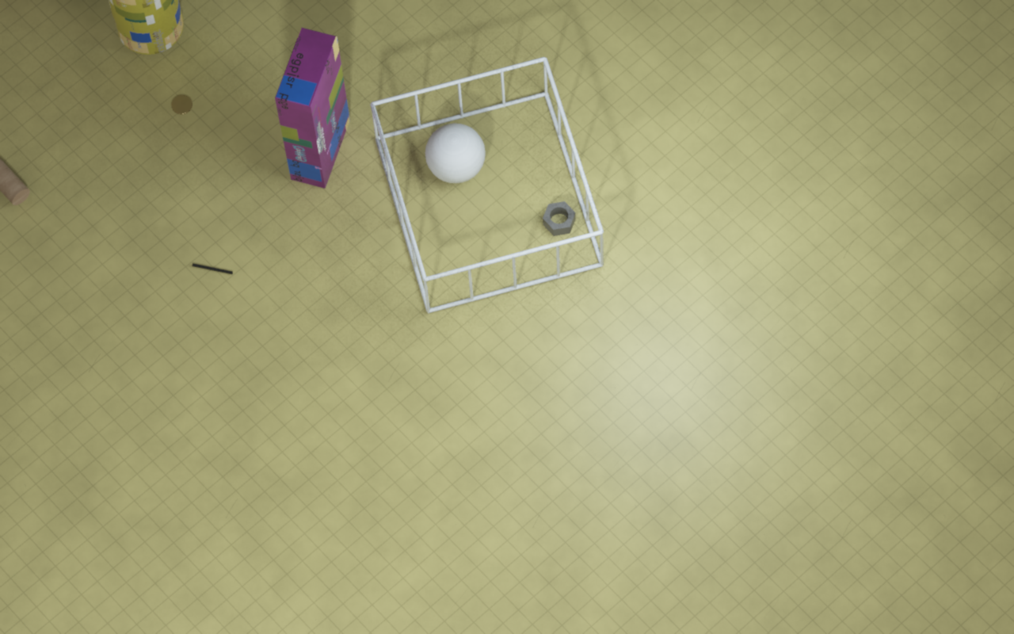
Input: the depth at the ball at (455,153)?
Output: 3.65m.
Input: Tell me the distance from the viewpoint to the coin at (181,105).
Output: 3.75m.
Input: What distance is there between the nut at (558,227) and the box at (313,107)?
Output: 0.32m.
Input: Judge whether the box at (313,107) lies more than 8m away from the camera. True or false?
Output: False.
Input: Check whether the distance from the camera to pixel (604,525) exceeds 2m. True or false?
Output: True.
